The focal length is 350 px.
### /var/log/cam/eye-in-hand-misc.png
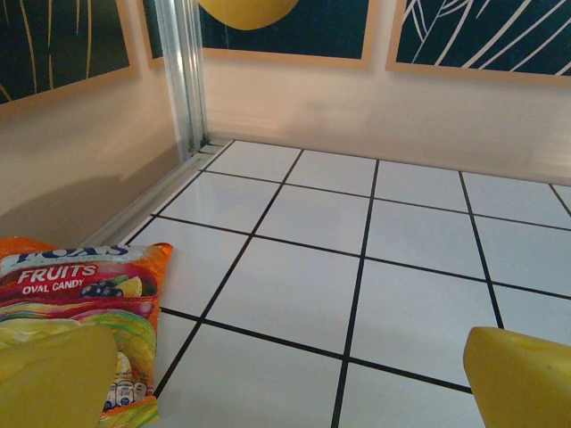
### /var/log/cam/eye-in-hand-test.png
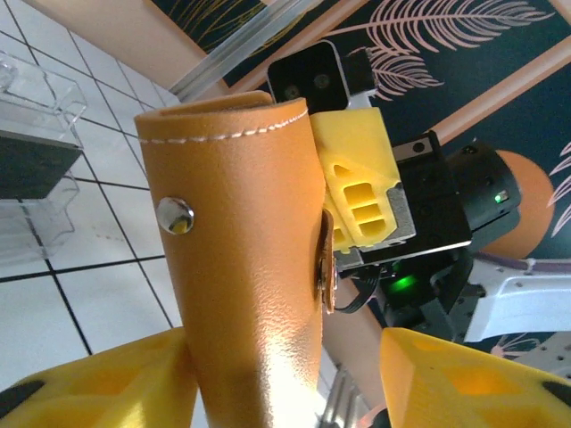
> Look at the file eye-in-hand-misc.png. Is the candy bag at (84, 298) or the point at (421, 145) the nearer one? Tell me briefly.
Going with the candy bag at (84, 298).
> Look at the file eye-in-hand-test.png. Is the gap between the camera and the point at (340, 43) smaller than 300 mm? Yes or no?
no
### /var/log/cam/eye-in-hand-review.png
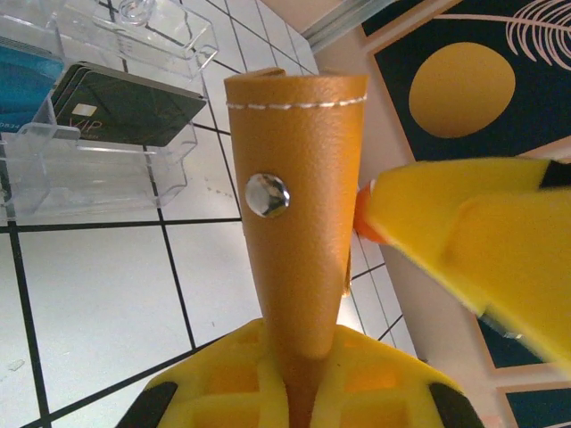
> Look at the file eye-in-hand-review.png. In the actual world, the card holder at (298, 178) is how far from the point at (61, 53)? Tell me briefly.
Approximately 170 mm.
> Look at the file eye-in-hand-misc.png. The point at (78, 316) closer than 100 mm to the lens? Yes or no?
no
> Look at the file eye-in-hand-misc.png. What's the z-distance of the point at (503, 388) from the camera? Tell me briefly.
Roughly 80 mm from the viewpoint.
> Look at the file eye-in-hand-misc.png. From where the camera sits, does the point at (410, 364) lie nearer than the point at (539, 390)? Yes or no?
no
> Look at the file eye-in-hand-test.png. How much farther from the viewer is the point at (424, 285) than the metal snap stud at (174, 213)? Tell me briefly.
Roughly 199 mm farther from the camera.
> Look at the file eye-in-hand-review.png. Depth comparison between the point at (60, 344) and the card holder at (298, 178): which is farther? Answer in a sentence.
The point at (60, 344) is farther.
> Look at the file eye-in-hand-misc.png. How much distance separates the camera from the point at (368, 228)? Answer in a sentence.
The depth is 333 mm.
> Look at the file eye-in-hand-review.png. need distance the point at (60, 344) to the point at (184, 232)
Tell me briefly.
Approximately 122 mm.
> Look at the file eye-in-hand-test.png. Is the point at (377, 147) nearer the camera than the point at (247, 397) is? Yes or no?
no
